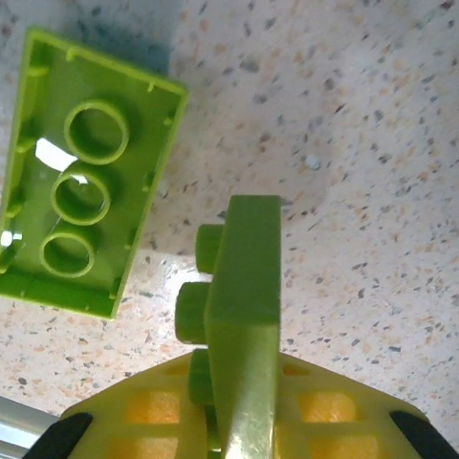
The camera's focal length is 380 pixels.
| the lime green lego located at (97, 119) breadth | 3 centimeters |
